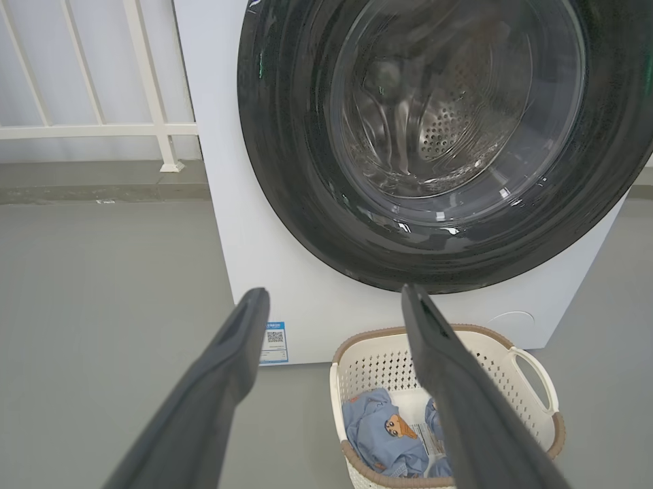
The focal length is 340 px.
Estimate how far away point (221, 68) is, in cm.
33.3
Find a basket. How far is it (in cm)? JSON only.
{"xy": [371, 364], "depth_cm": 53.6}
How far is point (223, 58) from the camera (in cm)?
32.9
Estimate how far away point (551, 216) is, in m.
0.429
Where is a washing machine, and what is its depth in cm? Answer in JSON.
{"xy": [429, 130], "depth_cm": 44.6}
